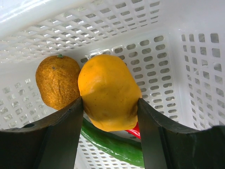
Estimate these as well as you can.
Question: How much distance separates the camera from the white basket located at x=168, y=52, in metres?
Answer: 0.156m

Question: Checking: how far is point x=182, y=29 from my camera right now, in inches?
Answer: 5.1in

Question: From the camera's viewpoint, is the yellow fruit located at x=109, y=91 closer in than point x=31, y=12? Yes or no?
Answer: no

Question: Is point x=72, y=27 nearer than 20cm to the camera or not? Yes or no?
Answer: yes

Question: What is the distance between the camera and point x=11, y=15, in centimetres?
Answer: 7.0cm

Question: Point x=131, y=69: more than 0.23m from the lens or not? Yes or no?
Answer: no

